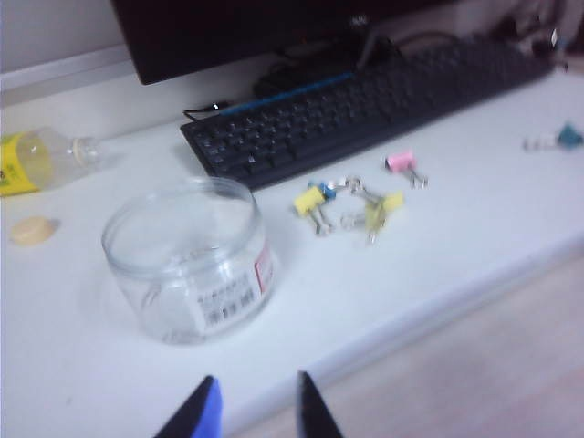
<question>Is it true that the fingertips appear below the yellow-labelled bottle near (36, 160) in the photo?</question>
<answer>Yep.</answer>
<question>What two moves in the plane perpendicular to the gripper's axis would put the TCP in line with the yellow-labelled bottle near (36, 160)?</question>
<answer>Left by 0.272 m / down by 0.078 m.</answer>
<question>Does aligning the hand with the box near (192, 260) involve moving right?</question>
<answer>Nope.</answer>
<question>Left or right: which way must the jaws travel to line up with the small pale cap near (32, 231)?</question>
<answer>Left.</answer>
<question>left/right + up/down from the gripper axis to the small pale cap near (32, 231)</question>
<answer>Left by 0.234 m / down by 0.112 m.</answer>
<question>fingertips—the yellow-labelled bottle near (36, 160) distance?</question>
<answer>0.448 m.</answer>
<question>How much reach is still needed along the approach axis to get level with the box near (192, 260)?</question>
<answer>0.127 m.</answer>
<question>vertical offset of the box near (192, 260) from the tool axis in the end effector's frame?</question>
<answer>Down by 0.053 m.</answer>
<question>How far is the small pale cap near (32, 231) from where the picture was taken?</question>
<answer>0.376 m.</answer>
